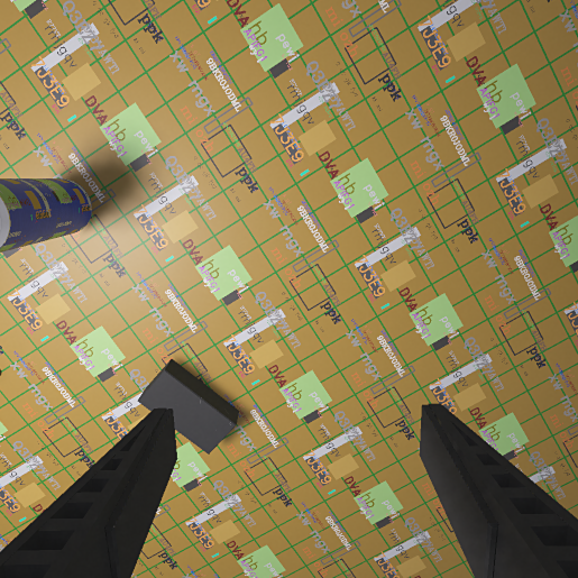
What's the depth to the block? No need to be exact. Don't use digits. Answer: Forty-two centimetres.
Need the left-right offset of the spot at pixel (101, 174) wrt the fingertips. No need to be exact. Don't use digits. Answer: Left: eighteen centimetres.
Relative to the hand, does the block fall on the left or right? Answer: Left.
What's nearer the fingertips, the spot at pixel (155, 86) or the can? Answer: The can.
